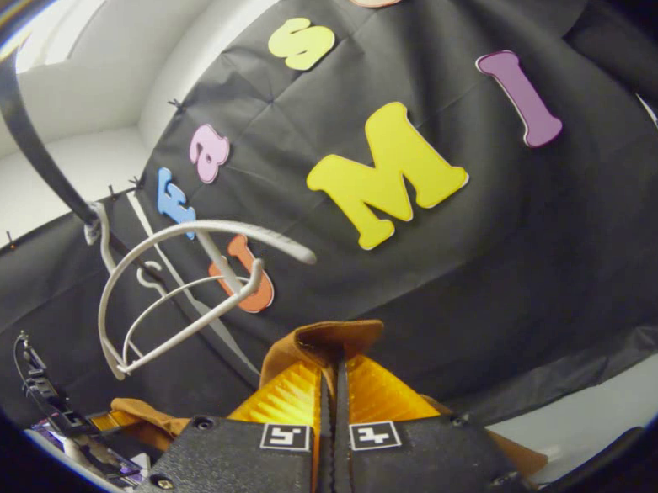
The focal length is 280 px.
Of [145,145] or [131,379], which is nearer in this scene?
[131,379]

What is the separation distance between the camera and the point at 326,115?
664 millimetres

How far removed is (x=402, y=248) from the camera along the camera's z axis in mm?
672

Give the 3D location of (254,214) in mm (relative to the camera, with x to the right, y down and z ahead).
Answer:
(-244, -119, 854)

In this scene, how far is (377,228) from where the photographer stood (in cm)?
68.0

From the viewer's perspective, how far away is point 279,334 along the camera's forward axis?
3.086ft

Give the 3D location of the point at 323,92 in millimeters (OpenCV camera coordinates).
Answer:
(-15, -492, 651)

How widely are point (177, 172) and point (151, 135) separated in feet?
4.409

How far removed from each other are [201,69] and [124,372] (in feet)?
6.539

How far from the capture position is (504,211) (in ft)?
1.764

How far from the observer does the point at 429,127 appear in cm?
55.0

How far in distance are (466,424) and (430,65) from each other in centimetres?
74.7

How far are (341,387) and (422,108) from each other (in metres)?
0.660

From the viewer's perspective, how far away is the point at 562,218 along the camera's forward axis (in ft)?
1.582

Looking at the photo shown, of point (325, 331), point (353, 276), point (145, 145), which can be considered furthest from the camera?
point (145, 145)

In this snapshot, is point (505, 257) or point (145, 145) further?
point (145, 145)

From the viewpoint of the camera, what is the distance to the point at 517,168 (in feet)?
1.612

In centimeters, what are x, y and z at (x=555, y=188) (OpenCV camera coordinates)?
(54.2, -15.6, 46.7)

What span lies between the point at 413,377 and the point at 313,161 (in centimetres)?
83.3

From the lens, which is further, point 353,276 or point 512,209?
point 353,276

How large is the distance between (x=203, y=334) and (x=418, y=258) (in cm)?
85.0

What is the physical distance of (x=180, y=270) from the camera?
1.079 meters

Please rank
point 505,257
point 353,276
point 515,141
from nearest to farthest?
1. point 515,141
2. point 505,257
3. point 353,276
